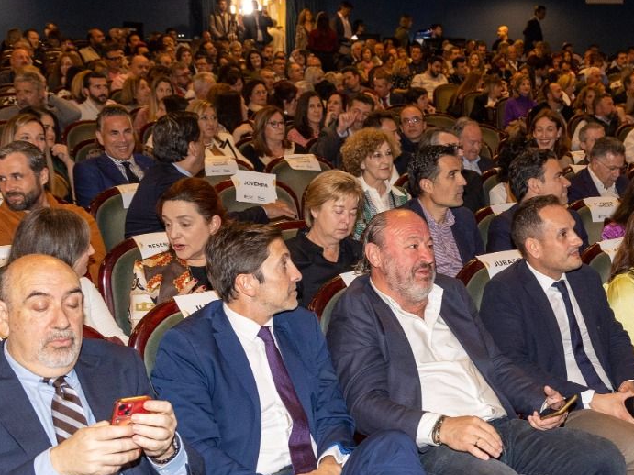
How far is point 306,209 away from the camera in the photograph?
3.53 m

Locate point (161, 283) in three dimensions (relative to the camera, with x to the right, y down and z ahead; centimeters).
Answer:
(-50, 16, 317)

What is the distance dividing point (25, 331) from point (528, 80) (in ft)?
31.9

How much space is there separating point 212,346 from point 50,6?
15.6 metres

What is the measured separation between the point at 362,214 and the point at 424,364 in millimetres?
1757

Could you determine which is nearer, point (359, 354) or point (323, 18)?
point (359, 354)

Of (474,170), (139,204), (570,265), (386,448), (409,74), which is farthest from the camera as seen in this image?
(409,74)

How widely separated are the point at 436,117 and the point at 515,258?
4628 mm

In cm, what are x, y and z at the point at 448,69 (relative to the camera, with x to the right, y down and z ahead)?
(174, -223, 1224)

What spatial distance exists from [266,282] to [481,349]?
72 centimetres

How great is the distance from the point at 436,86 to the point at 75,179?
6.80 m

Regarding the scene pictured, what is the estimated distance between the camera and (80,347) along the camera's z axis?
2.07 metres

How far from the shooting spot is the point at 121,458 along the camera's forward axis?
176 centimetres

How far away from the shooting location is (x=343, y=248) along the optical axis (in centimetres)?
370

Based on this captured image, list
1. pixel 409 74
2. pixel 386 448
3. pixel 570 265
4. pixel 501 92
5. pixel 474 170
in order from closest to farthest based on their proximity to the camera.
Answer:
pixel 386 448 < pixel 570 265 < pixel 474 170 < pixel 501 92 < pixel 409 74

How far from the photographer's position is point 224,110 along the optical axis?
22.3 feet

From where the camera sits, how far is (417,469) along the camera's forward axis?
2120mm

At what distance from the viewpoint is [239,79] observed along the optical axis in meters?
8.66

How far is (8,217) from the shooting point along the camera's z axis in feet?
12.0

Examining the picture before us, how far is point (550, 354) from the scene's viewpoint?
2821 mm

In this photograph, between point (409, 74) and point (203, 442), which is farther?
point (409, 74)

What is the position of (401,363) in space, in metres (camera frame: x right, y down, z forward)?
(0.23, 0.35, 2.54)

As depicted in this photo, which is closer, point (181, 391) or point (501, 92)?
point (181, 391)
